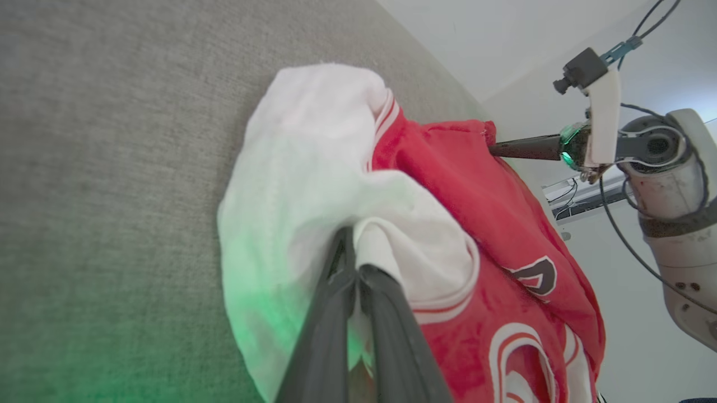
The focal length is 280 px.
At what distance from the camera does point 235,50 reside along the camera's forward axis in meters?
0.118

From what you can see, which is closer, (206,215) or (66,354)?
(66,354)

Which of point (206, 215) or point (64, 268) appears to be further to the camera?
point (206, 215)

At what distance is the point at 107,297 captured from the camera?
2.67 inches

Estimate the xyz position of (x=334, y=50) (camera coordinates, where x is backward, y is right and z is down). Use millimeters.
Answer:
(-167, -13, -85)

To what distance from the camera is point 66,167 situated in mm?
70

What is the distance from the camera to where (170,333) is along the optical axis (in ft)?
0.242

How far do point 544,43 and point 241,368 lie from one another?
782 millimetres

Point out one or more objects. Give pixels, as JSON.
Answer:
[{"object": "garment", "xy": [476, 202]}, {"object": "red hem", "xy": [481, 131]}]

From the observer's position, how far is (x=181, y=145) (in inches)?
3.56

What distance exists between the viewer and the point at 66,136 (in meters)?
0.072

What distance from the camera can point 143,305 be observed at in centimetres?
7.2

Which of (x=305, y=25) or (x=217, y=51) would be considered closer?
(x=217, y=51)

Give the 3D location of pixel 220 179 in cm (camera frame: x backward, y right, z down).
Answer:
(-9.5, -4.7, -0.4)

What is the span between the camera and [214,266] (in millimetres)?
86

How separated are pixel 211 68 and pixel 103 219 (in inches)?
2.63

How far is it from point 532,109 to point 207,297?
957 millimetres

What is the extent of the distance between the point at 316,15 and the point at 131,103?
0.410ft
